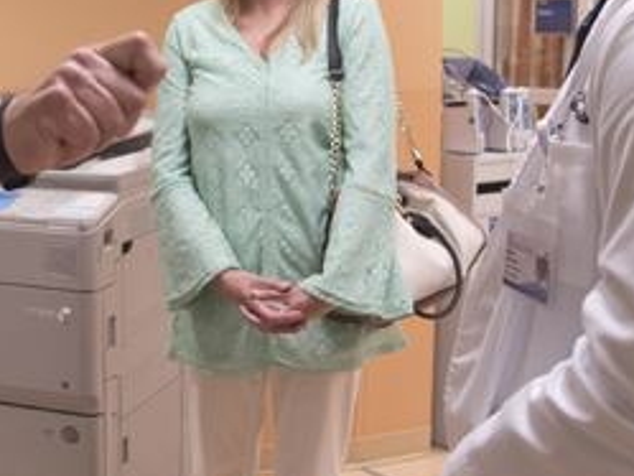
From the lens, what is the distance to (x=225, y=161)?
199 centimetres

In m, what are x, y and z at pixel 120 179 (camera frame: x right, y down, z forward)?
(-0.48, -0.14, 2.60)

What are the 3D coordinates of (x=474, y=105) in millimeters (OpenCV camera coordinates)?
(507, -433, 3579)

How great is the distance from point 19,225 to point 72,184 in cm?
18

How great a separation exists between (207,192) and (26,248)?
68 centimetres

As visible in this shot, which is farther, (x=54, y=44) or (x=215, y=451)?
(x=54, y=44)

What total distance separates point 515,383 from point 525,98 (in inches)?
113

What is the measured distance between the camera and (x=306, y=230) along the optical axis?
6.55 ft

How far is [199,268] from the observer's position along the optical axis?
195cm

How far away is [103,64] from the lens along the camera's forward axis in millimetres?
795

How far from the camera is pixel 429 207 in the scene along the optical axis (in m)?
2.25

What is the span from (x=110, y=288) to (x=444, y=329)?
4.82 ft

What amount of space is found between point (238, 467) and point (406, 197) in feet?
2.11

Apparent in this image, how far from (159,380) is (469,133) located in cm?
136

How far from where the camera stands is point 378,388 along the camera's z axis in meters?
3.53

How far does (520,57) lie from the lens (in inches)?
251

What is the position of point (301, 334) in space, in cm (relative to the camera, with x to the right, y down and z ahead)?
(-3, 18, 200)

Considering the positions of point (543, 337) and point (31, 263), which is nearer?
point (543, 337)

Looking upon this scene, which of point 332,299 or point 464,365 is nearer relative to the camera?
point 464,365

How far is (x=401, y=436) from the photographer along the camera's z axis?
360 centimetres

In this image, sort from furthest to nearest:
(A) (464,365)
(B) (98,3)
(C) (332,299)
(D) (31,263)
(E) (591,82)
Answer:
(B) (98,3) → (D) (31,263) → (C) (332,299) → (A) (464,365) → (E) (591,82)

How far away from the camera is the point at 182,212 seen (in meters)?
1.98

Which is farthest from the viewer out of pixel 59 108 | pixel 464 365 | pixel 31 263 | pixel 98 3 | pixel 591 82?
pixel 98 3
